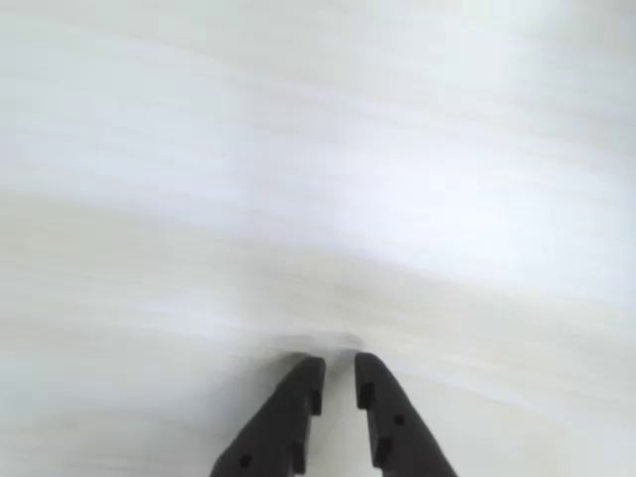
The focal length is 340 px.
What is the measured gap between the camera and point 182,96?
12.3cm

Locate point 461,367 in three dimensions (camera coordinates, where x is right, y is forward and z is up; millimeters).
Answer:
(62, 126, -39)

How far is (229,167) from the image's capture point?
12.2cm

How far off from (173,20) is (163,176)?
2.17 inches

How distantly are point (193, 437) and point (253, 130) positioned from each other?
111mm

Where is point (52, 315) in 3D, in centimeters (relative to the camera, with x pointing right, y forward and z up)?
(-8.3, 12.1, -1.9)

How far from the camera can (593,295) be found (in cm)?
12.7

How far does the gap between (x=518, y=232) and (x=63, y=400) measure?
0.173 m

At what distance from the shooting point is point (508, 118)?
12.6 cm

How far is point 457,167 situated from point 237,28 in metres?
0.093

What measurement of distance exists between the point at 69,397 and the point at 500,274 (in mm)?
160

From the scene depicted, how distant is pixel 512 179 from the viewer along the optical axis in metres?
0.126

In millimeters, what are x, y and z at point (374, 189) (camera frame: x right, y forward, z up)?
(30, 124, 26)

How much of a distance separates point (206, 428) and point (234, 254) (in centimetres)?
6.3

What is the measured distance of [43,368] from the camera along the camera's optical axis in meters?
0.121

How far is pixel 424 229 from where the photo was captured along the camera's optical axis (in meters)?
0.125

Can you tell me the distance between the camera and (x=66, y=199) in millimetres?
121

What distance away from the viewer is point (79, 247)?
0.397 feet
